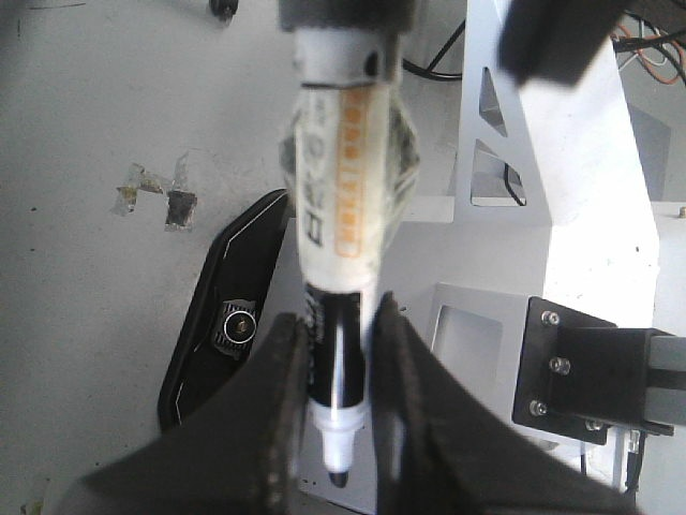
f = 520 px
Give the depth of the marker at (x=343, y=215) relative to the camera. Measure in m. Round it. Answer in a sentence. The marker at (x=343, y=215) is at a depth of 0.10 m.
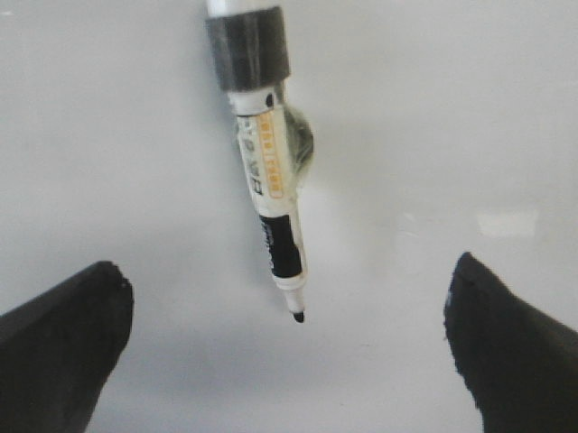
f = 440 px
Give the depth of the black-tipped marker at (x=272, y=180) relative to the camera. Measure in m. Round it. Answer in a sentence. The black-tipped marker at (x=272, y=180) is at a depth of 0.15 m.
